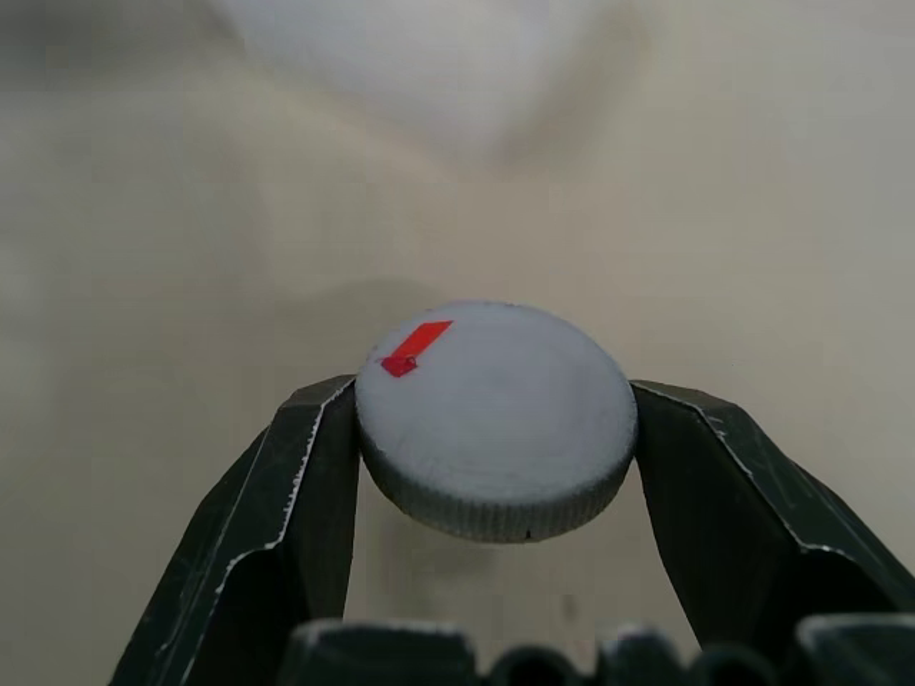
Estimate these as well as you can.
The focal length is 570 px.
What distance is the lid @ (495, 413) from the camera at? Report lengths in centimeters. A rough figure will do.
9 cm from the camera.

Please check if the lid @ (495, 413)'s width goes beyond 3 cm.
yep

